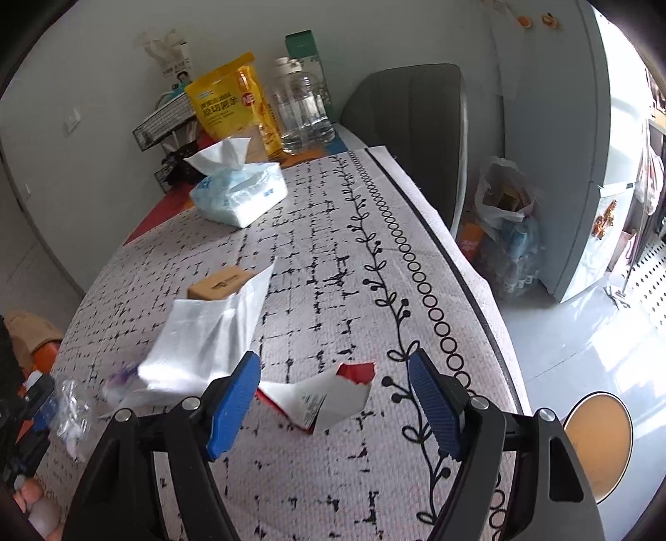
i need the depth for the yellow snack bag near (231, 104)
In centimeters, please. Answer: 47.0 centimeters
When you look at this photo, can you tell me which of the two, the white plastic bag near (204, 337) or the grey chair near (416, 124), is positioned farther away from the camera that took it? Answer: The grey chair
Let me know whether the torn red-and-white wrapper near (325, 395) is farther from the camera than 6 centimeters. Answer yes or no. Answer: Yes
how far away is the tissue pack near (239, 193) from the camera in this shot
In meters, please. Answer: 0.281 meters
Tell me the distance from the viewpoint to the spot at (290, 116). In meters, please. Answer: 0.460 meters
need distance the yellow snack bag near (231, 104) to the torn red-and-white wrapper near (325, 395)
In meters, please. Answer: 0.651 meters
